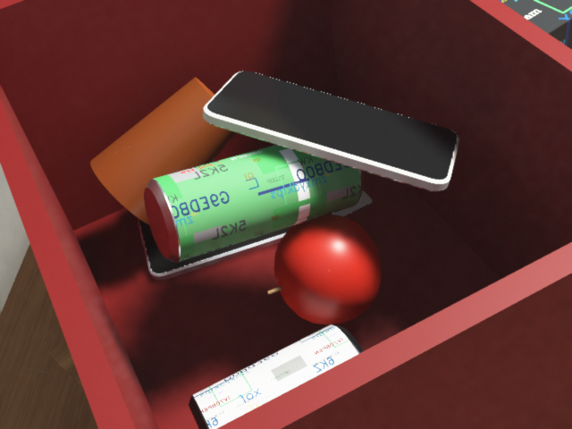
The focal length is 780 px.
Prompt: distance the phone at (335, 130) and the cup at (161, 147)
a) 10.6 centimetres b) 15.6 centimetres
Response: b) 15.6 centimetres

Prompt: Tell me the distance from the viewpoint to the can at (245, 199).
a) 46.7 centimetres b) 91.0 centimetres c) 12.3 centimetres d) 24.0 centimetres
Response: a) 46.7 centimetres

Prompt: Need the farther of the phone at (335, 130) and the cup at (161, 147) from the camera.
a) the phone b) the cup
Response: b) the cup

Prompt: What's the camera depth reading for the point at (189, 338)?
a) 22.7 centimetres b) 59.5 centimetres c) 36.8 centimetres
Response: b) 59.5 centimetres

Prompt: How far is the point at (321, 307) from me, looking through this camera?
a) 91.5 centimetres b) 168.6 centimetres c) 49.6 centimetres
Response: c) 49.6 centimetres

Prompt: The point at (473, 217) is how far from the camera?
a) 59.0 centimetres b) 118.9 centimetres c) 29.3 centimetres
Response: a) 59.0 centimetres

